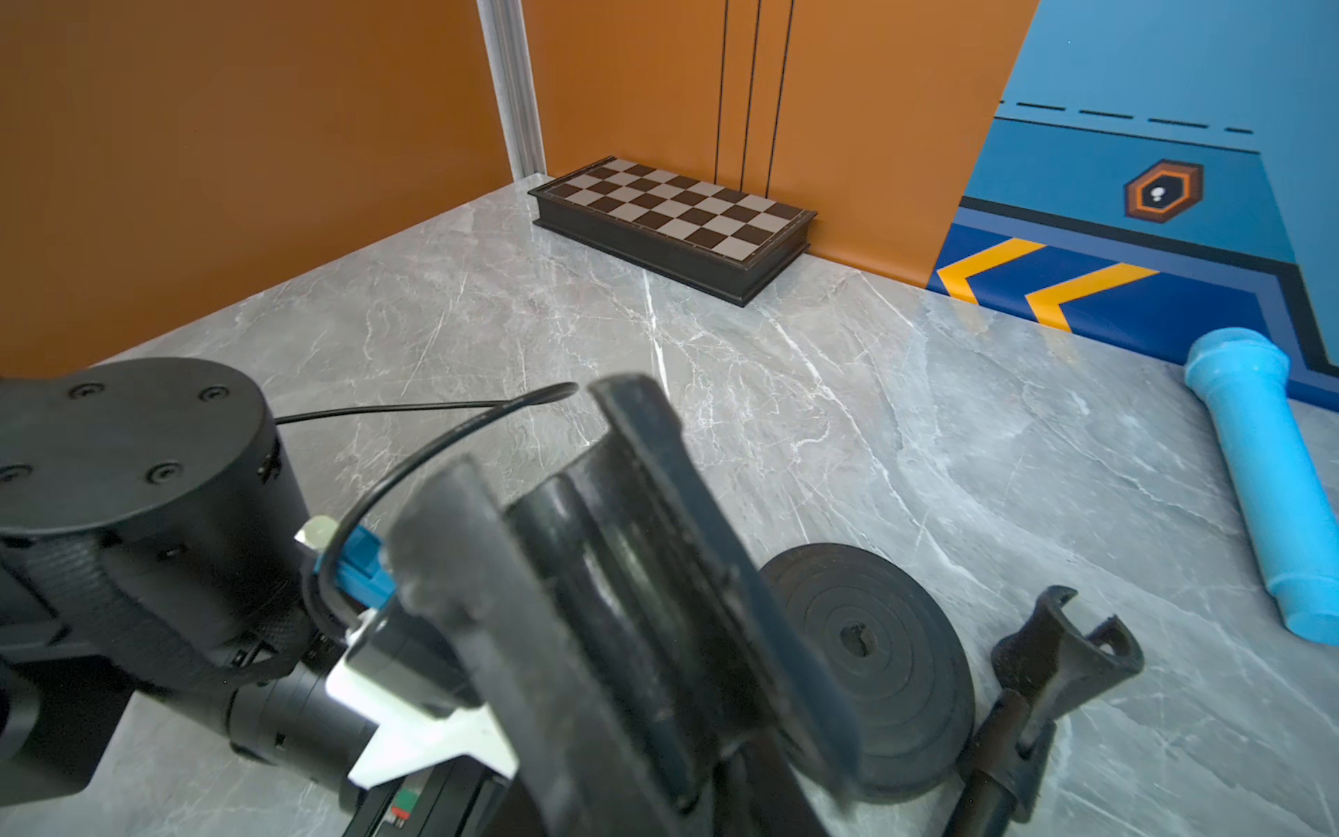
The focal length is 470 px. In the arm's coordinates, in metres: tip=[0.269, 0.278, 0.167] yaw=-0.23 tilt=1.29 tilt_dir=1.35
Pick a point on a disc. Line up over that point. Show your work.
Disc: at (862, 612)
Going straight down, the gripper lands at: (667, 820)
Error right in the image ≈ 0.100 m
Error up in the image ≈ 0.075 m
Image right, in the arm's axes = (cos(yaw), sin(yaw)) = (cos(-0.23), sin(-0.23)) = (0.974, -0.228)
Image up, in the arm's axes = (-sin(yaw), cos(yaw)) = (0.228, 0.974)
Move = error right × image right + error up × image up = 0.100 × (0.974, -0.228) + 0.075 × (0.228, 0.974) = (0.115, 0.050) m
Goal = tip + move = (0.269, 0.278) + (0.115, 0.050) = (0.384, 0.328) m
Distance to move = √(0.115² + 0.050²) = 0.125 m
Lined up before moving (within 0.02 m)? 0.125 ≥ 0.02, so no
